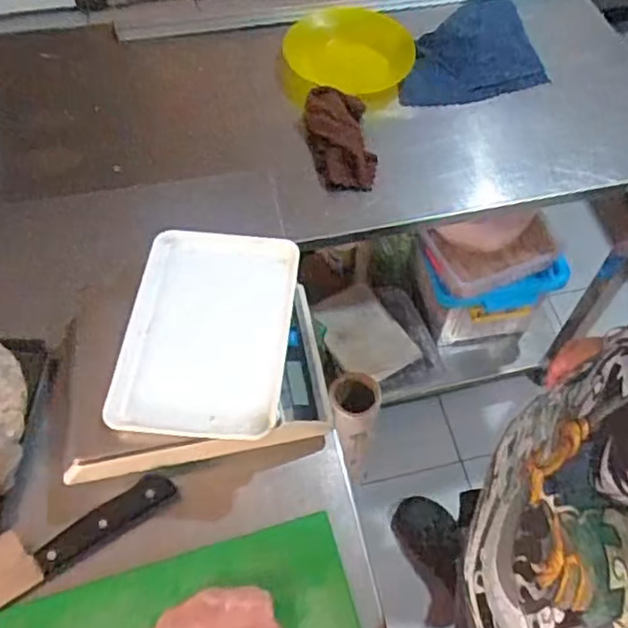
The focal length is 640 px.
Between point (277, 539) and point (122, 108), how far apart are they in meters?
0.856

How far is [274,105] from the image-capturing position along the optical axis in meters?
1.185

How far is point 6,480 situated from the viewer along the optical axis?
616 millimetres

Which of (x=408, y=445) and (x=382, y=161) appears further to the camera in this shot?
(x=408, y=445)

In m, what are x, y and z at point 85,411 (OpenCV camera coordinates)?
(-0.289, 0.123, 0.849)

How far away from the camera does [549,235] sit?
47.97 inches

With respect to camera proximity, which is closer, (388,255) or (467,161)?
(467,161)

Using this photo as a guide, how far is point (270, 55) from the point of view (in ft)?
3.643

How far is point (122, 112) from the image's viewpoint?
1157mm

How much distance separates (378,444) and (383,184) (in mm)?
723

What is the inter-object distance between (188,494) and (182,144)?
2.521ft

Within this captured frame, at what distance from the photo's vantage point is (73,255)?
35.50 inches

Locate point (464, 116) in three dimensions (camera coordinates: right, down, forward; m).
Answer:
(0.240, -0.314, 0.995)

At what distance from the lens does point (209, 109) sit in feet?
3.832

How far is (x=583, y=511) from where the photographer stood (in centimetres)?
30.8

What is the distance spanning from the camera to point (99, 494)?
25.98 inches

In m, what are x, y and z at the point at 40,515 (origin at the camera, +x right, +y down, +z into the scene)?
(-0.257, 0.190, 0.636)

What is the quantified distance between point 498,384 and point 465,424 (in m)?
0.131

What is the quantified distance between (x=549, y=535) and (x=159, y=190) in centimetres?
64.8

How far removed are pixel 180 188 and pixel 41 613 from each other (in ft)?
1.637

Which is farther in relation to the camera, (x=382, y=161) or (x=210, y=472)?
(x=382, y=161)

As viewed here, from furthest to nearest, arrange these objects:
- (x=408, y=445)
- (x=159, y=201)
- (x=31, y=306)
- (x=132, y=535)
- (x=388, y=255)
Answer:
(x=408, y=445), (x=388, y=255), (x=31, y=306), (x=159, y=201), (x=132, y=535)

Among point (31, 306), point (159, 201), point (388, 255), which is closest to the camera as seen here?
point (159, 201)
